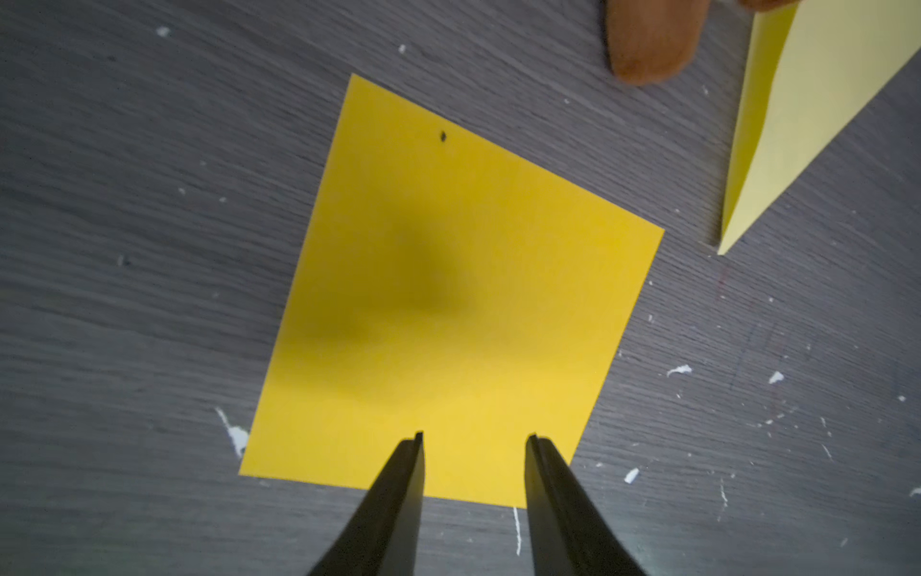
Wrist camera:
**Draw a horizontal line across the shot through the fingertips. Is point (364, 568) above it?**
no

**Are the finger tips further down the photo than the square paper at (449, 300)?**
yes

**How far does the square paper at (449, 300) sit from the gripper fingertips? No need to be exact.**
around 0.06 m

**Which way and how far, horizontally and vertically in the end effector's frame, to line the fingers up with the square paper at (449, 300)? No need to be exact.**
0.01 m left, then 0.02 m up

